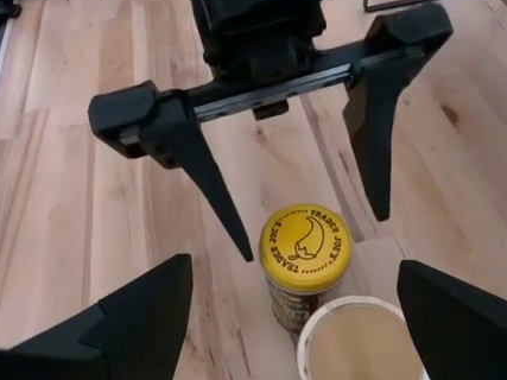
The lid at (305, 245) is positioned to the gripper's right.
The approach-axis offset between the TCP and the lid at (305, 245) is eight centimetres.
